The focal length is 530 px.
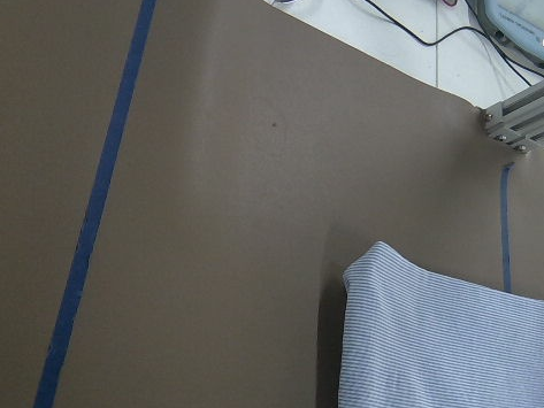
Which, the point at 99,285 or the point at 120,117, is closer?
the point at 99,285

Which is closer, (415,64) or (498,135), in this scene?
(498,135)

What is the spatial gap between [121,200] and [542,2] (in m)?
0.83

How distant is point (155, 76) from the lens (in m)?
0.40

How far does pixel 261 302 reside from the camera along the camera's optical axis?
386mm

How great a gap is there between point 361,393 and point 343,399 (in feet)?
0.06

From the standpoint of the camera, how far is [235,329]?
370 millimetres

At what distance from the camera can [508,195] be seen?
56.8 centimetres

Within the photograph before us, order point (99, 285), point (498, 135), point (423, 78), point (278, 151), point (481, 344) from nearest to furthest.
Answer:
point (99, 285) → point (278, 151) → point (481, 344) → point (498, 135) → point (423, 78)

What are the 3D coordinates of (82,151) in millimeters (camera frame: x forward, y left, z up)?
(354, 125, 35)

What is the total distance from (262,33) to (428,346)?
300 millimetres

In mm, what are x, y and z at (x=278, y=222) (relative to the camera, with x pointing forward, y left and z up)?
(415, -5, -14)

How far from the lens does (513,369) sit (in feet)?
1.60

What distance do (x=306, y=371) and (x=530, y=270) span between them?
11.71 inches

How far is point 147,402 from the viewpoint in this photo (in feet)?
1.07

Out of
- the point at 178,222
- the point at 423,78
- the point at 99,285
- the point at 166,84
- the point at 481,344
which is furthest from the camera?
the point at 423,78

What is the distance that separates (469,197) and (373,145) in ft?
0.41

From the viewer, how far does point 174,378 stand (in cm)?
33.9

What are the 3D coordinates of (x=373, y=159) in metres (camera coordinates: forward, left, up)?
(0.486, -0.092, 0.041)

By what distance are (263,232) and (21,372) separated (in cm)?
18.7

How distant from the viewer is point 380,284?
423mm

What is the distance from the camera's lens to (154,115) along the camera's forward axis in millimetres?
388

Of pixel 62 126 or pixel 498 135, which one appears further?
pixel 498 135
